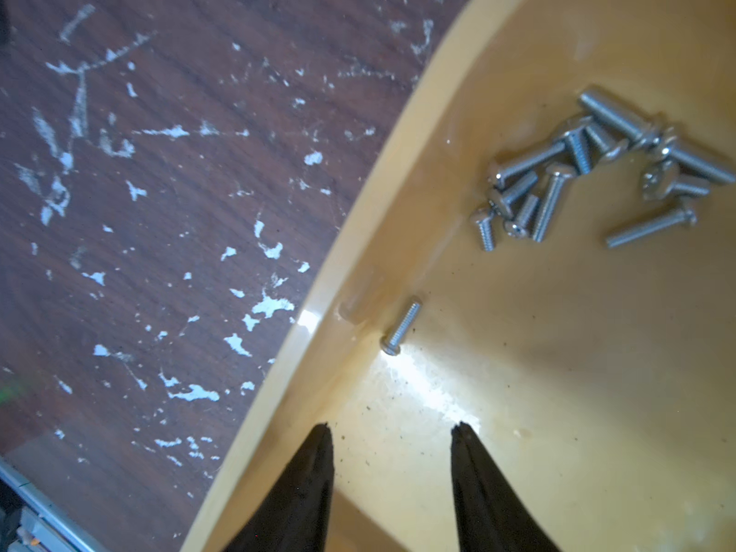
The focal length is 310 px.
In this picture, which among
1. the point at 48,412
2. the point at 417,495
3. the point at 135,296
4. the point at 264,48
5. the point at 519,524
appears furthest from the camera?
the point at 48,412

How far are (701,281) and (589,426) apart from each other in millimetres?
60

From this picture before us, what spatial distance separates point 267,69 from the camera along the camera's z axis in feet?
0.394

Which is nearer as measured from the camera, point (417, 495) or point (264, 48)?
point (264, 48)

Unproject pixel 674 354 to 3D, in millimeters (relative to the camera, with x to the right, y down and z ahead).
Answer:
(104, 25, 99)

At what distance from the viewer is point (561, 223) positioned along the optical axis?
0.101 m

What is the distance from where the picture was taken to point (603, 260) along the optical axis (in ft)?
0.327

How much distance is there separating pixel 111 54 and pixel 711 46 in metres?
0.217

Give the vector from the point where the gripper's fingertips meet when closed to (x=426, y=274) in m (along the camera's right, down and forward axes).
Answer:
(0.017, -0.050, 0.023)

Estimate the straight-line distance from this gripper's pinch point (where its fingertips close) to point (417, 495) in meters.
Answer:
0.068

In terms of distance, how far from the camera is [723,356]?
9.5 cm

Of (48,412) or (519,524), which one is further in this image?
(48,412)

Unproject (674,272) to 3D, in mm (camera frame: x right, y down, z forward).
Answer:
(99, -1, 94)

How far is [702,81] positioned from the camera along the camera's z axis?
0.082 meters

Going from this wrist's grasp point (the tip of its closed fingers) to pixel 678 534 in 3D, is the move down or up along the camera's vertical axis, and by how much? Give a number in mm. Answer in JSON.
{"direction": "down", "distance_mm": 43}

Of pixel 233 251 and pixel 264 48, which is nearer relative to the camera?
pixel 264 48

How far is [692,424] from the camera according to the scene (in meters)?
0.102

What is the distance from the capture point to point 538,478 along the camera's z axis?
0.124 meters

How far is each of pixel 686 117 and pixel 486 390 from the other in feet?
0.344

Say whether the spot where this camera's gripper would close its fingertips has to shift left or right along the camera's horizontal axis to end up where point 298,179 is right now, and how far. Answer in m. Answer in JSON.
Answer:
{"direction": "left", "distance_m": 0.034}

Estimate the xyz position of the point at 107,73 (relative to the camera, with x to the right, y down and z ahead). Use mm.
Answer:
(-115, -83, 142)

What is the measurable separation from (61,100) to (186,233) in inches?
3.31

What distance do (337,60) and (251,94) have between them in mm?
38

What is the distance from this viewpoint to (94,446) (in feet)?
0.697

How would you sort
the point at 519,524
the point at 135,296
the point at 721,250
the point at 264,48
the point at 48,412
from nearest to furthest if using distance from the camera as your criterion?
1. the point at 519,524
2. the point at 721,250
3. the point at 264,48
4. the point at 135,296
5. the point at 48,412

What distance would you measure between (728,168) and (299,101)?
0.140 metres

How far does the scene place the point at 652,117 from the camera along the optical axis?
87 millimetres
